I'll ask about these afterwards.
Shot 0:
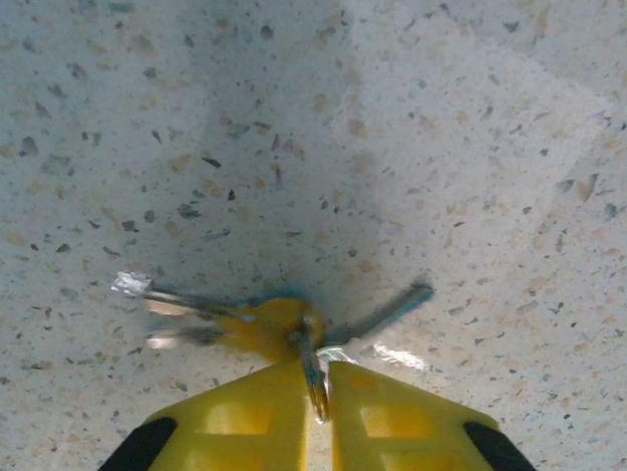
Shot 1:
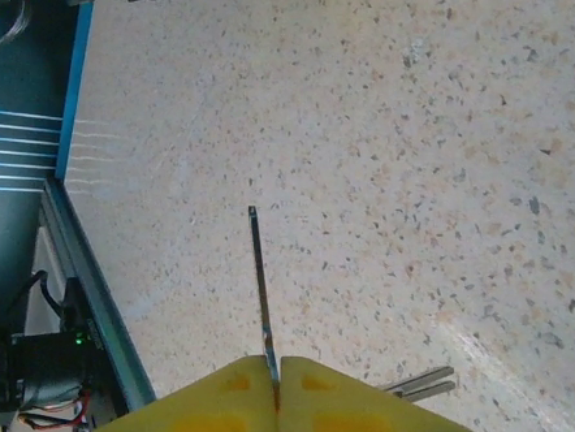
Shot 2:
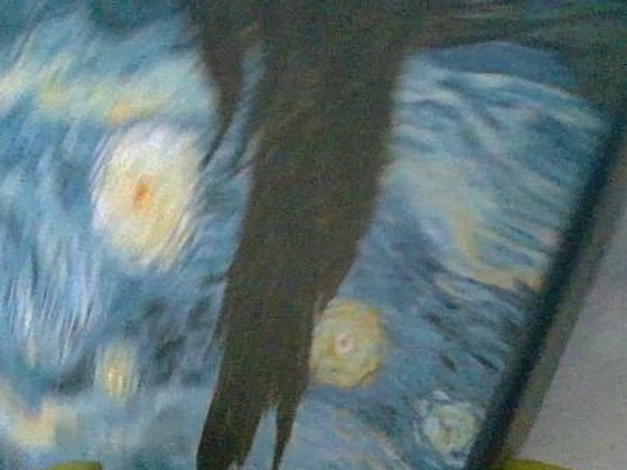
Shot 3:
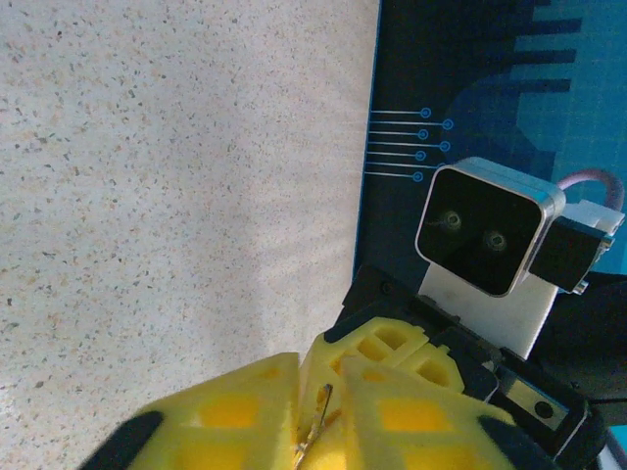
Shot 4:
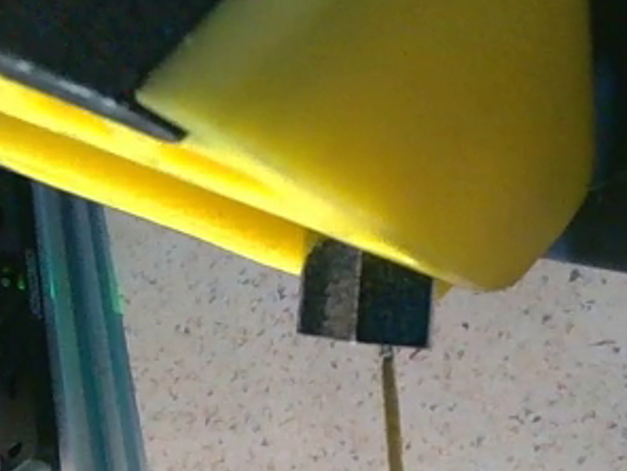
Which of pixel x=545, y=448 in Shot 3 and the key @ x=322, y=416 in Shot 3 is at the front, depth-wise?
the key @ x=322, y=416 in Shot 3

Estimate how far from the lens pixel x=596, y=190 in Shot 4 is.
79 mm

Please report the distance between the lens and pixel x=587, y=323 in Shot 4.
244 mm

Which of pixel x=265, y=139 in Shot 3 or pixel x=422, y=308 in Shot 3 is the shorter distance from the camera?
pixel x=422, y=308 in Shot 3

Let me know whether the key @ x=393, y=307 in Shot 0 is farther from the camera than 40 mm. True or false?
true

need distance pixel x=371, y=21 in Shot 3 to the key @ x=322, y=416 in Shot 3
635 mm

